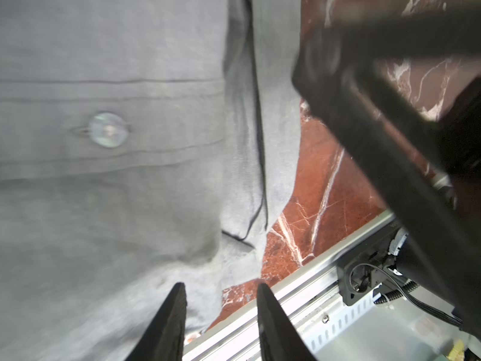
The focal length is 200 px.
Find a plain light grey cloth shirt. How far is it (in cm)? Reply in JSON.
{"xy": [17, 184], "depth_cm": 7.3}
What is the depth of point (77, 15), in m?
0.065
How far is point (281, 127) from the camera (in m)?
0.144
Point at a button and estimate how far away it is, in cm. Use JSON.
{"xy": [108, 127], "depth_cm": 7.5}
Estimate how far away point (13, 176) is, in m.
0.071
